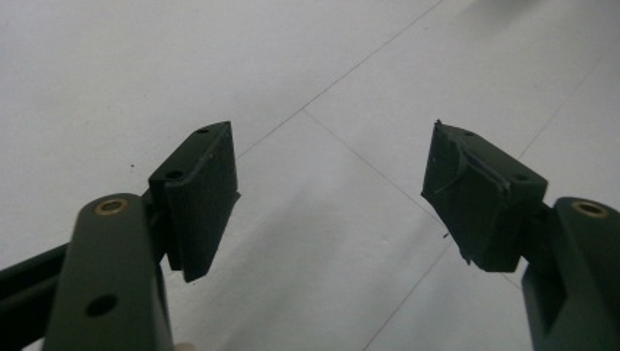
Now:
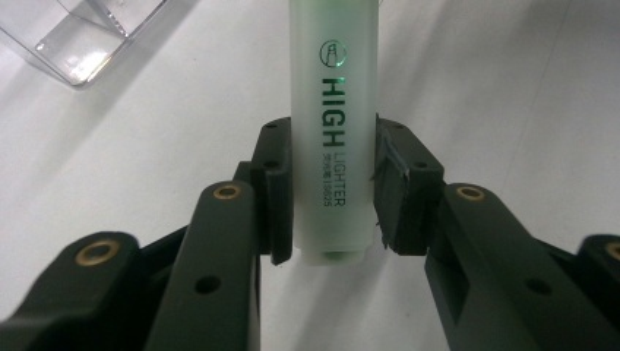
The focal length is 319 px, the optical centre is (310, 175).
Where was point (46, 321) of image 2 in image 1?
on the gripper
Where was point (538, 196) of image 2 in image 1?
out of view
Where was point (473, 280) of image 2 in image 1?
on the gripper
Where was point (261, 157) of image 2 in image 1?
on the gripper
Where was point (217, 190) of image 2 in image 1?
on the gripper
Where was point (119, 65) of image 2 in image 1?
out of view
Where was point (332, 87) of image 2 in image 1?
out of view
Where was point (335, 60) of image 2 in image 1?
out of view
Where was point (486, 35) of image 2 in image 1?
out of view
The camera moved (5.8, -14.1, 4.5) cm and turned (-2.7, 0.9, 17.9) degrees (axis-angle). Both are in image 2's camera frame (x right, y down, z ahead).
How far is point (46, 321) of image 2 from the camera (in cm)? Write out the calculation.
Match in image 1: it moves with the camera, so can't triangulate
Estimated depth ≈ 4.3 cm
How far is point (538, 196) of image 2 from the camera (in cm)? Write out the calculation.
Match in image 1: out of view, so can't triangulate
Estimated depth ≈ 13.0 cm
